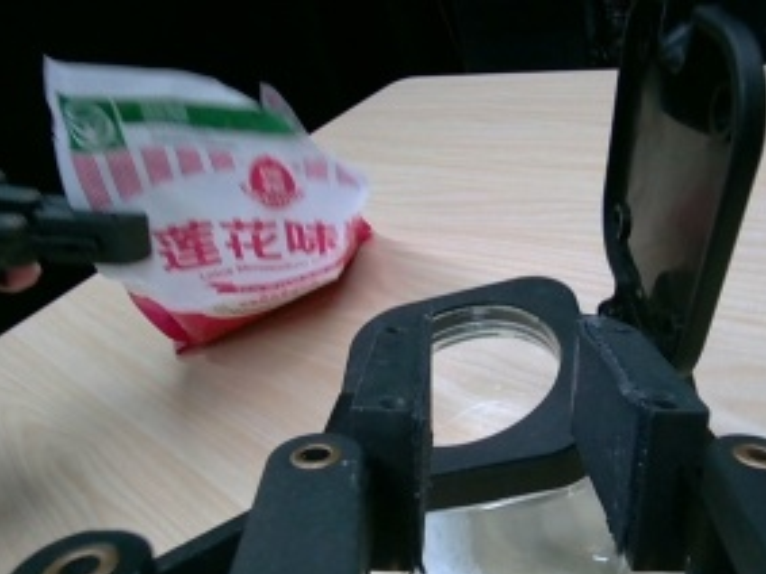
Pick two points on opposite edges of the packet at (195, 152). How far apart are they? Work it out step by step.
True size ≈ 12.2 cm
Edge pixels: (153, 68), (273, 308)
Size in the image = sqrt((273 - 153)^2 + (308 - 68)^2) = 268 px
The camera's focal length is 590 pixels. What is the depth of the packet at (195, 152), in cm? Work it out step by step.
Distance = focal length * true size / size in the image = 590 * 12.2 / 268 = 26.9 cm
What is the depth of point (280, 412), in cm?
30.0
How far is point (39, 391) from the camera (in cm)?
38.1
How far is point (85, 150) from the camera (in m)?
0.232
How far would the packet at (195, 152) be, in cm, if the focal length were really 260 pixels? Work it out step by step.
Distance = focal length * true size / size in the image = 260 * 12.2 / 268 = 11.8 cm
